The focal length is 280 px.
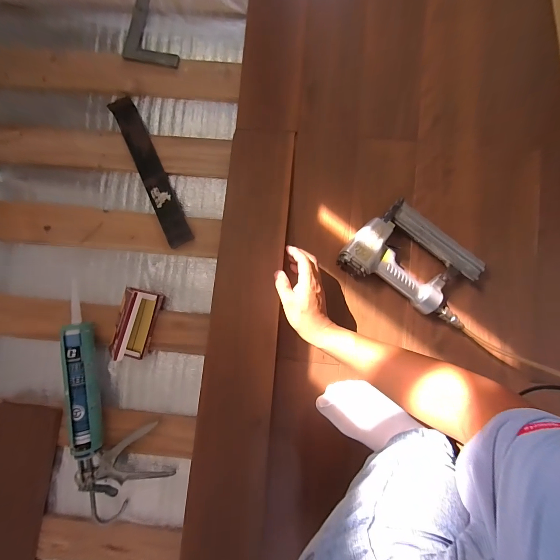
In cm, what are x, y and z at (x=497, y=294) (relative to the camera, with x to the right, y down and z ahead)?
(43.0, 2.8, 55.2)

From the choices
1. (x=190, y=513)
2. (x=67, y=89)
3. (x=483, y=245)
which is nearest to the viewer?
(x=190, y=513)

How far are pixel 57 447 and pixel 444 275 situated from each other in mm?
810

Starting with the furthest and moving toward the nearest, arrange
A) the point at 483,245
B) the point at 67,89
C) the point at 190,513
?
the point at 67,89, the point at 483,245, the point at 190,513

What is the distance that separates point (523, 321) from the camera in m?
0.540

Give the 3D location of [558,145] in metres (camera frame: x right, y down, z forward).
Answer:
(0.531, -0.257, 0.532)

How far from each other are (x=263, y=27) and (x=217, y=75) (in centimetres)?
12.8

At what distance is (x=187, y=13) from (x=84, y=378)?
2.511 ft

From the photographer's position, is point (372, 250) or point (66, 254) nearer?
point (372, 250)

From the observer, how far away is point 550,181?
54.8 centimetres

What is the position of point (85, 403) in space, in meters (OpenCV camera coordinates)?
(-0.357, 0.227, 0.514)

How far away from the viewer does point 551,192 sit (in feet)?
1.815

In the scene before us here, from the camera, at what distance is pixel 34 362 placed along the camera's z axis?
57.9cm

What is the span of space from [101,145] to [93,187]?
0.293ft

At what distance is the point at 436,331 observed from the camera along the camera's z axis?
53.0 cm

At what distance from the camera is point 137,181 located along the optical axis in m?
0.584

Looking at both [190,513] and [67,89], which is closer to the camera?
[190,513]

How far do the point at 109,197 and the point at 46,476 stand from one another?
1.854 ft

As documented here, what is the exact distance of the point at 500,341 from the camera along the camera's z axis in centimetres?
53.4

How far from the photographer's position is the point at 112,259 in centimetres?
57.5

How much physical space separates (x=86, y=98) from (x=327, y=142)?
52.4 centimetres

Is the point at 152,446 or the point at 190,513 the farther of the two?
the point at 152,446

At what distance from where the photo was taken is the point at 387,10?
1.872 ft
